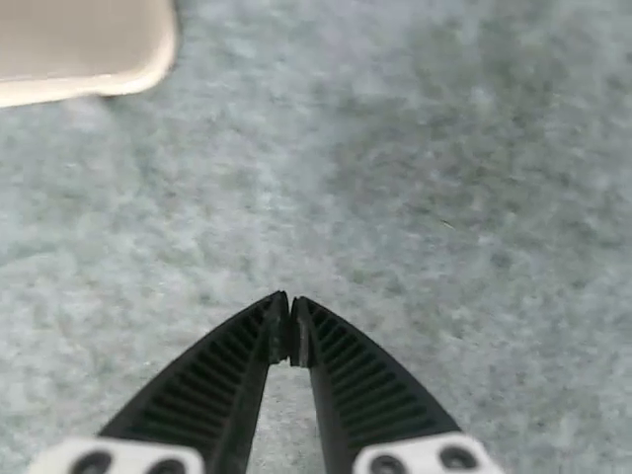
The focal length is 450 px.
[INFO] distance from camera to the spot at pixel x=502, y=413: 7.2 in
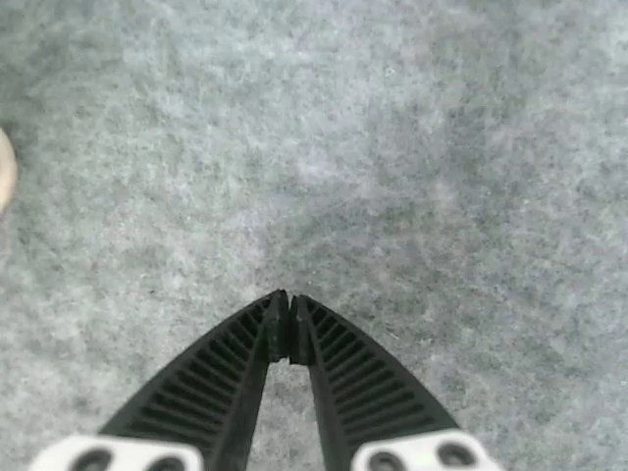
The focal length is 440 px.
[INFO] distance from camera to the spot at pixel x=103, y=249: 5.2 in
